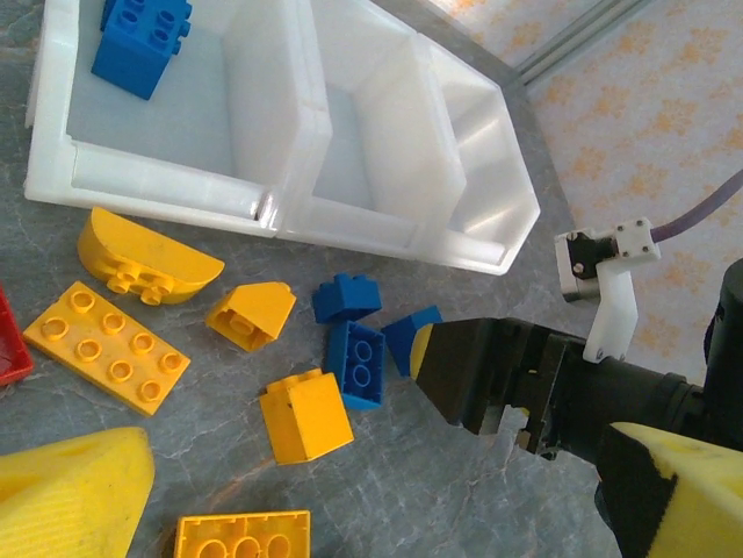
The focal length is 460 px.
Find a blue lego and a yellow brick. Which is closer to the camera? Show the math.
Blue lego: at (354, 357), depth: about 28.2 cm
Yellow brick: at (84, 331), depth: about 20.1 cm
Depths: 20.1 < 28.2
Answer: yellow brick
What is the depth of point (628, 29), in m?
0.68
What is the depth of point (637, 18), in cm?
67.2
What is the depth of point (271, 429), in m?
0.25
